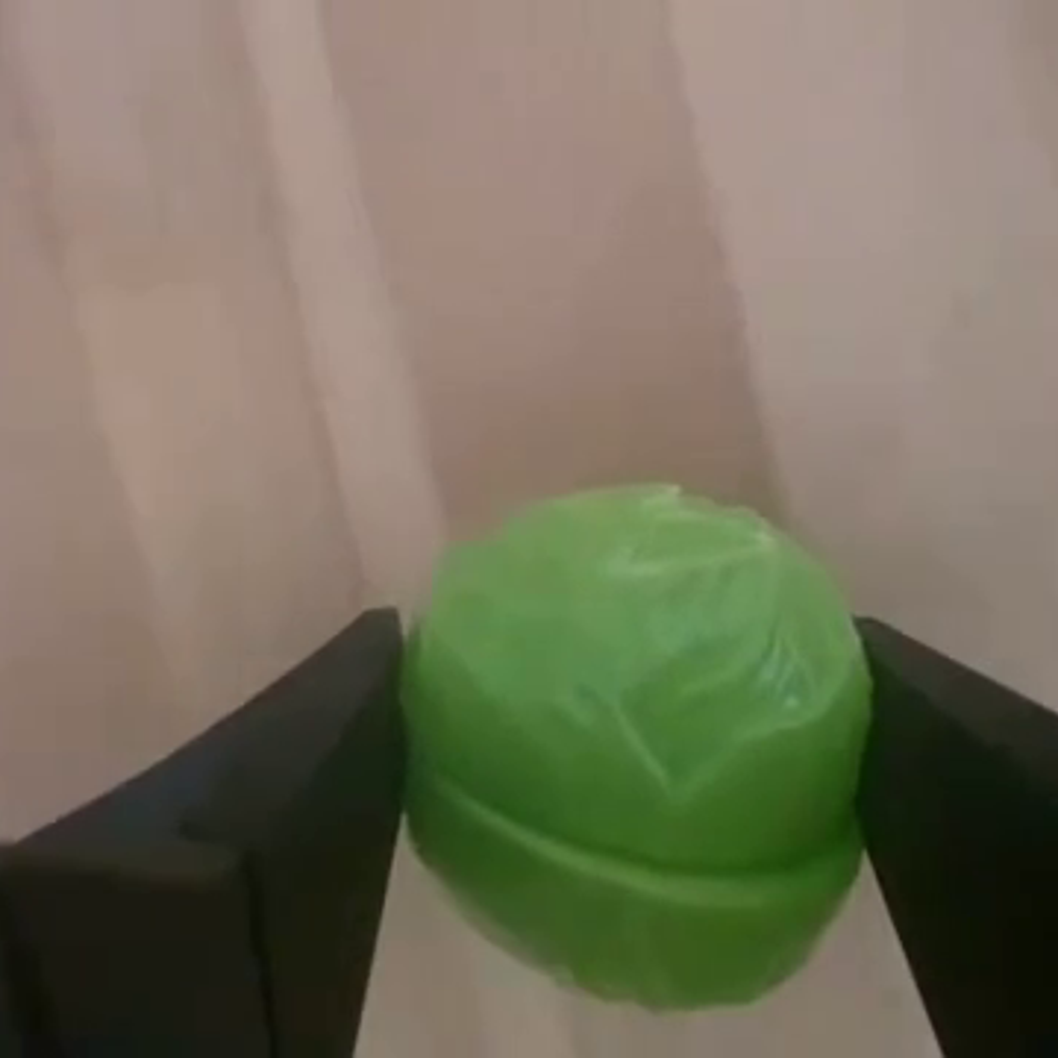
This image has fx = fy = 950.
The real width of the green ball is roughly 4.4 cm.
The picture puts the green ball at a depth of 8.2 cm.
